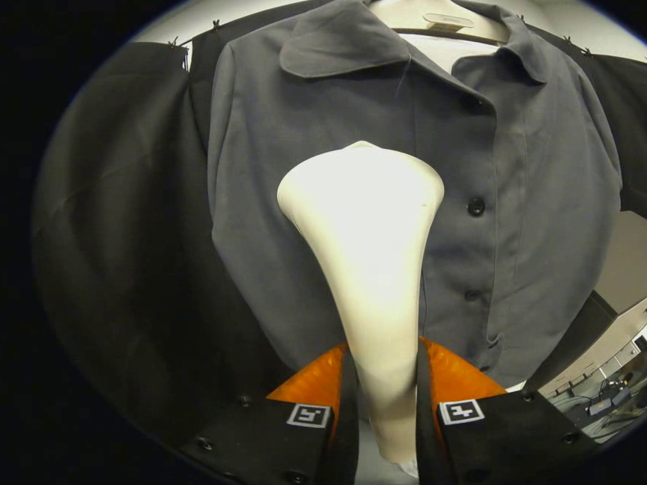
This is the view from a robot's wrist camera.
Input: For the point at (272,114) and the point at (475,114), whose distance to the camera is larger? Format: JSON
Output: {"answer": "point at (272,114)"}
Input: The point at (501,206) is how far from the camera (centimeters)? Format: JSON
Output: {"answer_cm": 16.5}
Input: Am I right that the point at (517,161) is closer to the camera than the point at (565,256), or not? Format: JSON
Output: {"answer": true}
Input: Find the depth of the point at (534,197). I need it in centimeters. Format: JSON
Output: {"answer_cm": 16.0}
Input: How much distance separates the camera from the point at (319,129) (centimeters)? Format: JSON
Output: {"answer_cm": 17.1}
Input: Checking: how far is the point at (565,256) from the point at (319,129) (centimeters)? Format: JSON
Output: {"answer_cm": 30.1}
